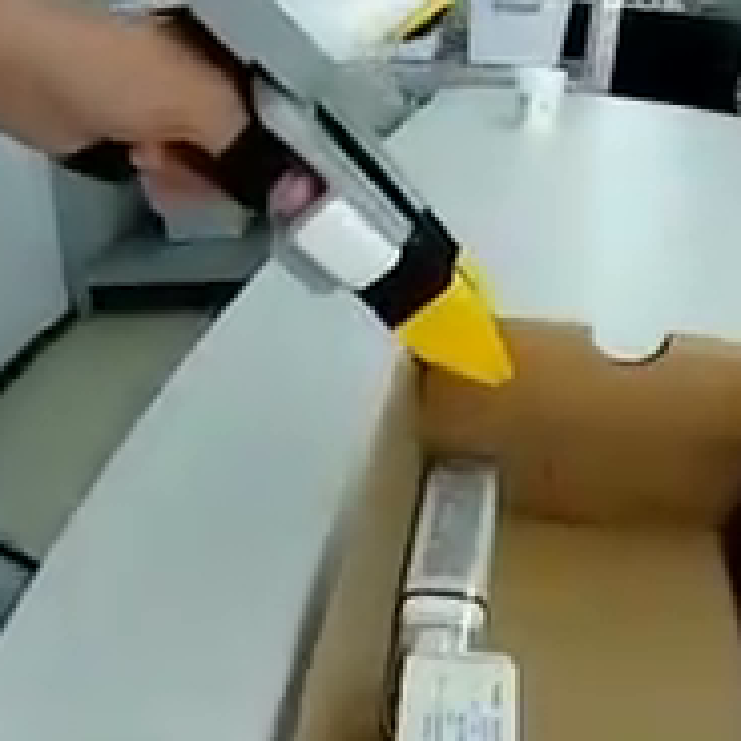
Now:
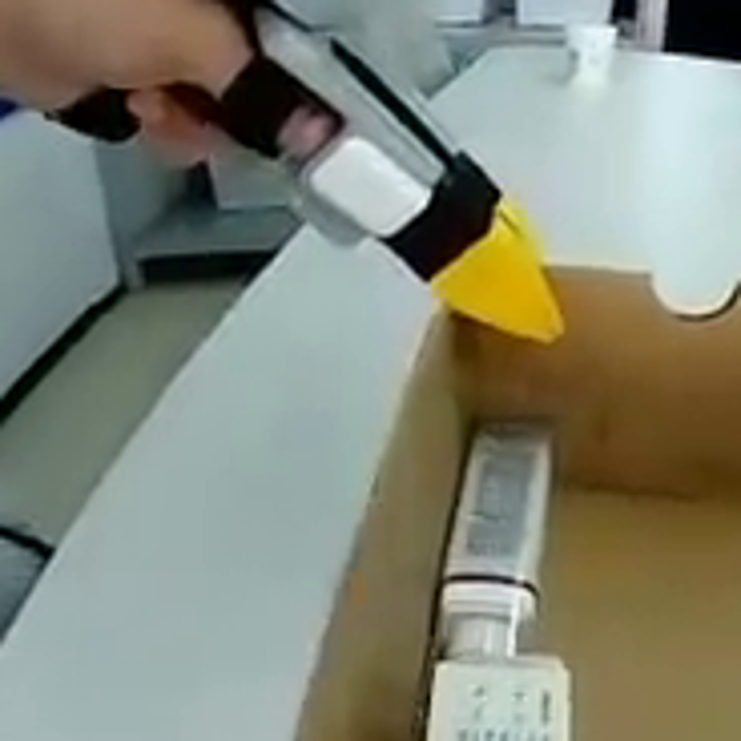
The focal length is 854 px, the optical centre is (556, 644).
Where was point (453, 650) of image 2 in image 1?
[414, 651]
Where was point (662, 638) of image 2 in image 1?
[597, 650]
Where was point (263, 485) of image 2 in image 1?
[234, 509]
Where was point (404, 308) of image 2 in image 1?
[370, 351]
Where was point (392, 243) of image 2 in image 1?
[364, 295]
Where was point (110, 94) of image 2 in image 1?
[114, 146]
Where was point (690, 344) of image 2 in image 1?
[625, 388]
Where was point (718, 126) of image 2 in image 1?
[662, 170]
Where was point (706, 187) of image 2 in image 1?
[647, 233]
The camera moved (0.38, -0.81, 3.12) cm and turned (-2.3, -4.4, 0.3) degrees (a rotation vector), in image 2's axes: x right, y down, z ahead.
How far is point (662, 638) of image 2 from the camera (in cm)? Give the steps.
Same point in image 1: (597, 650)
Lens distortion: small
Without the rotation = (597, 650) rotated by (2.3, 4.4, -0.3) degrees = (663, 615)
Parallax in y = 615 - 638 = -23 px
Pixels from centre = 615 - 644 = -29 px
Depth = (focal length * move down - pixels from centre * move ahead) / parallax = (854 * (-0.81) - (-29) * 3.12) / (-23) = (-691.74 - (-90.48)) / (-23) = -601.26 / (-23) = 26.1 cm
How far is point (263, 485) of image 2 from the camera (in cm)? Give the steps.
Same point in image 1: (234, 509)
Lens distortion: too large to triangulate
Depth ~ 31.4 cm
